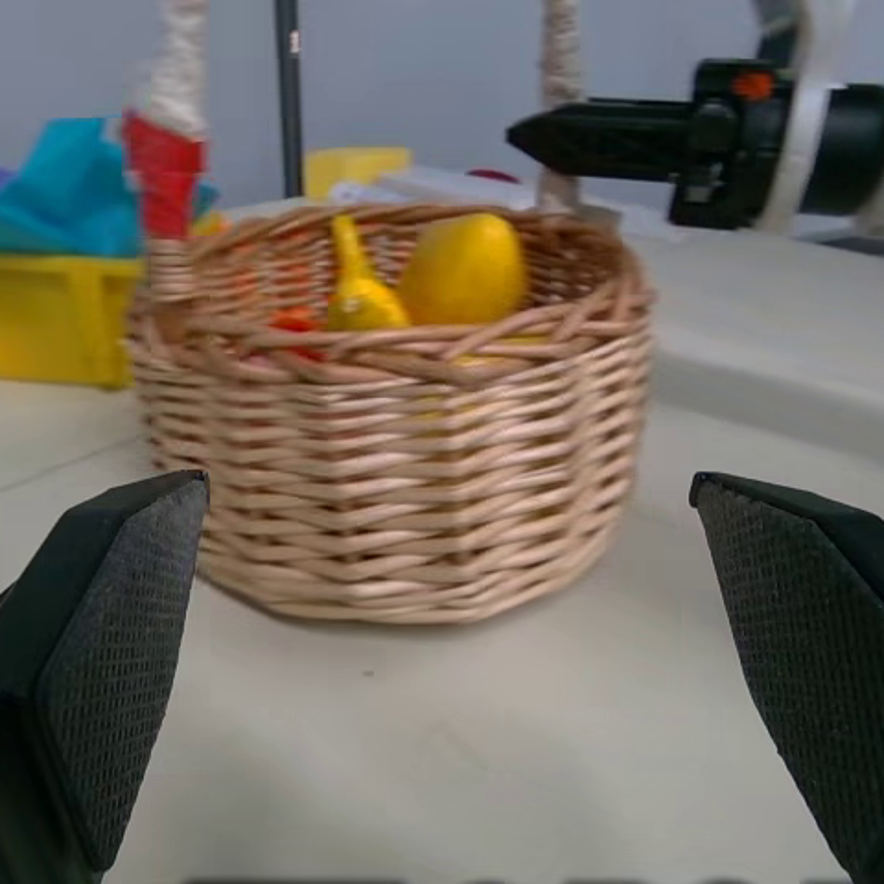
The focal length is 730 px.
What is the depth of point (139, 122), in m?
0.211
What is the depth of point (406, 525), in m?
0.231
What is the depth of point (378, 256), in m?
0.371
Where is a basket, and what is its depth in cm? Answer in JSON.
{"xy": [426, 474], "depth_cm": 22.4}
